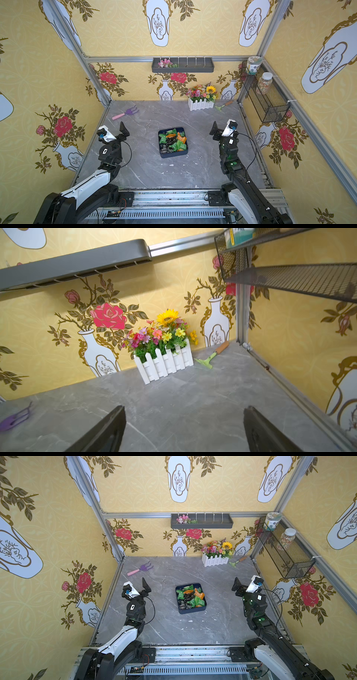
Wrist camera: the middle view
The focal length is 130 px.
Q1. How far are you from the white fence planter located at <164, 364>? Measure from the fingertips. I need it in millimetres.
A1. Distance is 385 millimetres.

